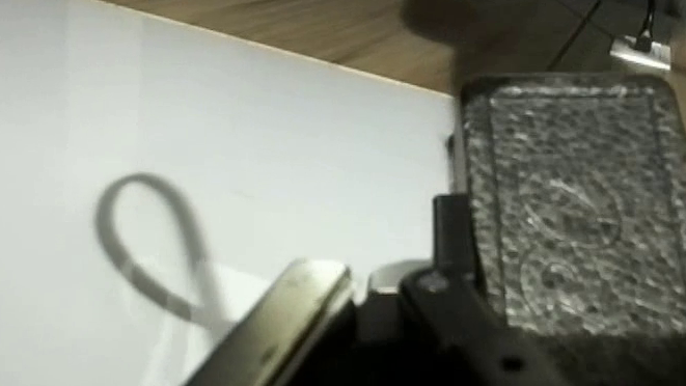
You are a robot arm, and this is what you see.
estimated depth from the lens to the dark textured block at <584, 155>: 6.2in
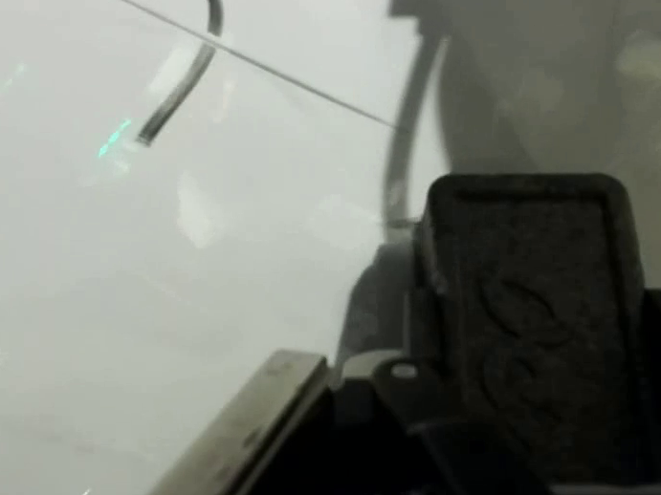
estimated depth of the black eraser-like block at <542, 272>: 6.3in
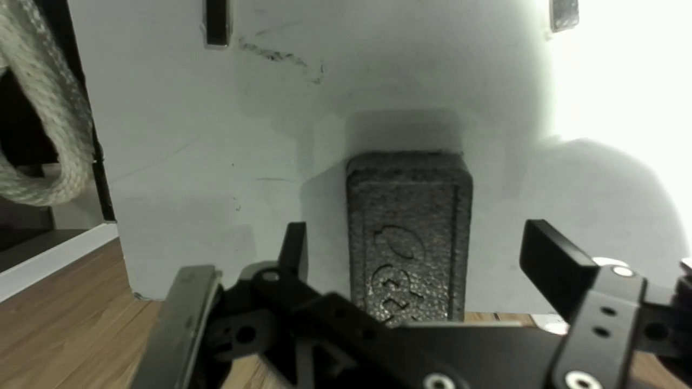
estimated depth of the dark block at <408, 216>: 6.5in
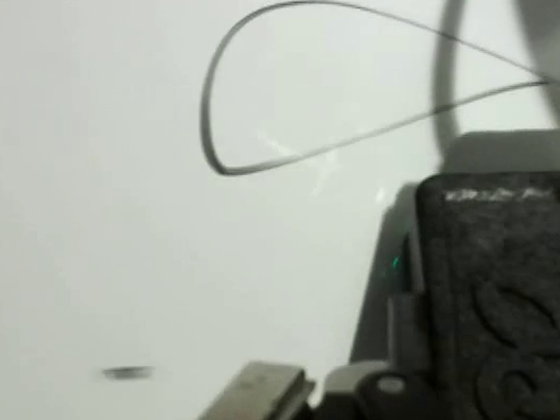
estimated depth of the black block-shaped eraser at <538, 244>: 6.3in
